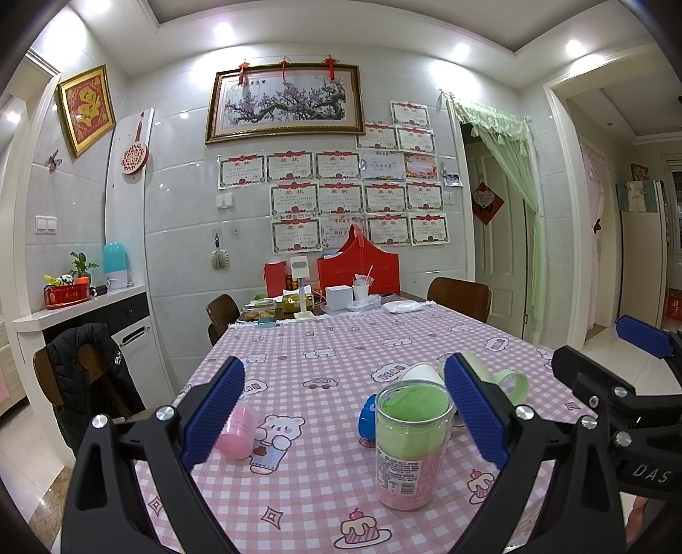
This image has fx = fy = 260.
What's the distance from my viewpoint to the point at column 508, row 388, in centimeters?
38 cm
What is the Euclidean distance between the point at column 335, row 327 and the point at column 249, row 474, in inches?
25 in
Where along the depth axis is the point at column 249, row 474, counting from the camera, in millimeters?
248 mm
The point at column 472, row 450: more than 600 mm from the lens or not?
no
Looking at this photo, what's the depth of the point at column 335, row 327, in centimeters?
86 cm
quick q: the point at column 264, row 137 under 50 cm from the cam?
no
